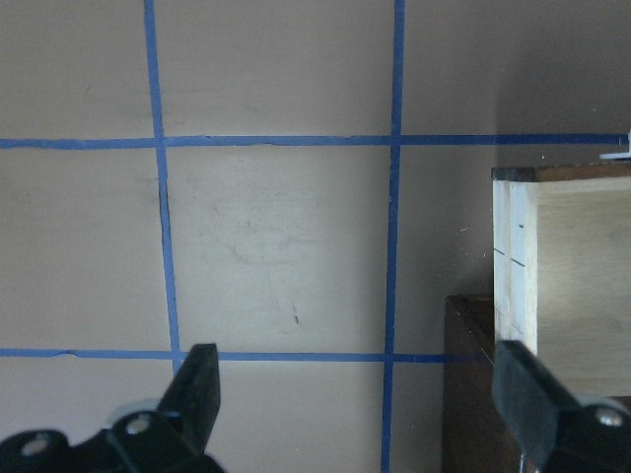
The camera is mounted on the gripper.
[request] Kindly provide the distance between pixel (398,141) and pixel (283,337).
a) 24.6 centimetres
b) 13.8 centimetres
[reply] a
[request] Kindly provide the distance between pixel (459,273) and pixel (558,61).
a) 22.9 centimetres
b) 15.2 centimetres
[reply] a
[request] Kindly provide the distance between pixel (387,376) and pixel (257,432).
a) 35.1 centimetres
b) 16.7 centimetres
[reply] b
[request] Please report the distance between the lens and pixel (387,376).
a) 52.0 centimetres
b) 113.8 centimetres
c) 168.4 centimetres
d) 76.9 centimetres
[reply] a
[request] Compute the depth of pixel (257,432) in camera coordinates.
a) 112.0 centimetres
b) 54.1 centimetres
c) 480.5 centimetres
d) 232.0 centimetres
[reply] b
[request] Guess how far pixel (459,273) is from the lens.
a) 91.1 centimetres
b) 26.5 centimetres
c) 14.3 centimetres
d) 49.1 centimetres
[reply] d
